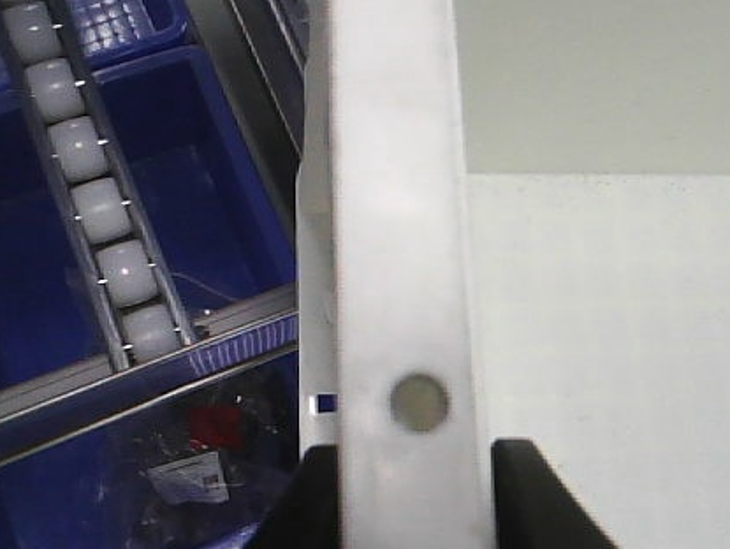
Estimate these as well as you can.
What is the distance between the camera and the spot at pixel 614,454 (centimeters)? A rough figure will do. About 30 cm
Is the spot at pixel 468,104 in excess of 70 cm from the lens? No
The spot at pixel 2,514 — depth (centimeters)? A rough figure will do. About 89 cm
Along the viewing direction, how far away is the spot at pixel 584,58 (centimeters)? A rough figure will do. About 25 cm
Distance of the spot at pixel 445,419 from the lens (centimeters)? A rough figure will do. About 9 cm
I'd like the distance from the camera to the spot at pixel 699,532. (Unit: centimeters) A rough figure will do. About 29 cm
